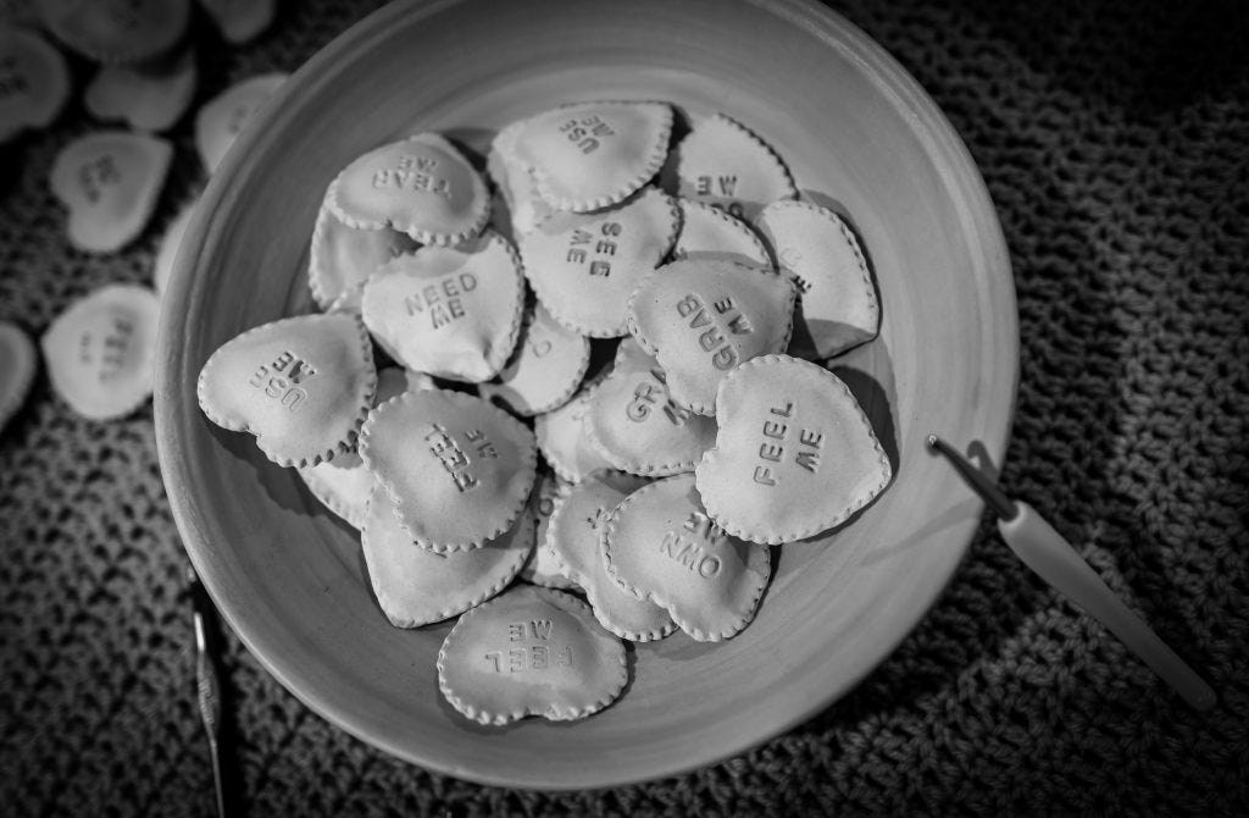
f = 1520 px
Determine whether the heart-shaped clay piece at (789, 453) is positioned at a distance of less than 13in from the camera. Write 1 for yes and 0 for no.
0

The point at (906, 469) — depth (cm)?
53.1cm from the camera.

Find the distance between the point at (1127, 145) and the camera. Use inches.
Maybe 25.2in.

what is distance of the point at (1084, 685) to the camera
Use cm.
Around 59.9cm.

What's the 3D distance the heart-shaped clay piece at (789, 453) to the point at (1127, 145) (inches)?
I'd say 8.7in.

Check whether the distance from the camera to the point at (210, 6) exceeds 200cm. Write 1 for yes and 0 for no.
0

